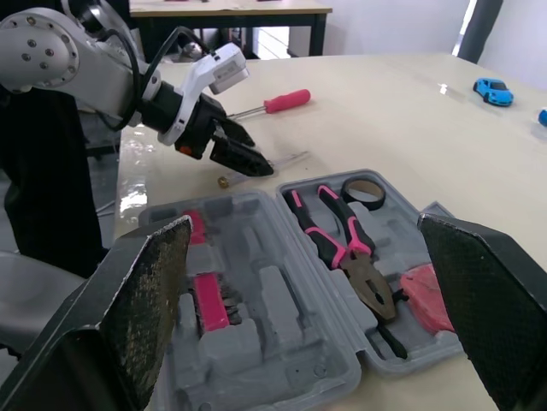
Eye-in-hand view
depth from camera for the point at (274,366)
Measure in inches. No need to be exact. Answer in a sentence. The z-distance from the camera to the point at (274,366) is 8 inches.
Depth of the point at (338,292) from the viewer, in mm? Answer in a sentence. The point at (338,292) has a depth from the camera of 238 millimetres.
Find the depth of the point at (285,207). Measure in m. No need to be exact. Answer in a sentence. The estimated depth of the point at (285,207) from the camera is 0.31 metres.
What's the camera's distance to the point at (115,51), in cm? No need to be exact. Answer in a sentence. From the lens, the point at (115,51) is about 30 centimetres away.
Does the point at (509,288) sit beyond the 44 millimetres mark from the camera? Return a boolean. True
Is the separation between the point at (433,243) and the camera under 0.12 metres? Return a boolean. True
